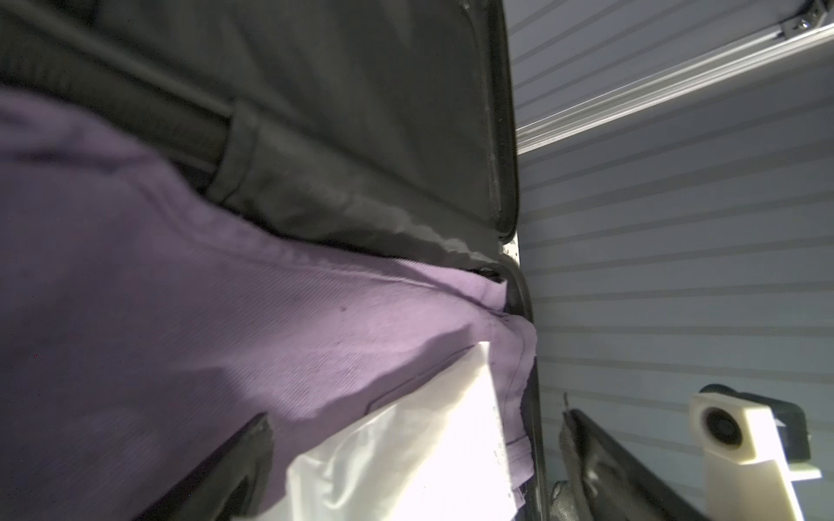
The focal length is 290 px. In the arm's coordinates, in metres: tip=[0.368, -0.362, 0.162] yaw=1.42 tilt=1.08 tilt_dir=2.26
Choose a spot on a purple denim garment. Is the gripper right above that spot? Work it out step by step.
Purple denim garment: pixel (178, 322)
Spot straight below the gripper: (319, 408)
Gap right in the image ≈ -0.056 m
Gap up in the image ≈ 0.032 m
Image right, in the arm's axes = (cos(yaw), sin(yaw)) = (cos(1.42), sin(1.42)) = (0.150, 0.989)
Image up, in the arm's axes = (-sin(yaw), cos(yaw)) = (-0.989, 0.150)
Move = gap right · image right + gap up · image up = -0.056 · (0.150, 0.989) + 0.032 · (-0.989, 0.150) = (-0.040, -0.051) m
New position = tip + move = (0.368, -0.362) + (-0.040, -0.051) = (0.328, -0.413) m
Length of the move = √((-0.040)² + (-0.051)²) = 0.065 m
Lined up (within 0.02 m)? 0.065 ≥ 0.02, so no
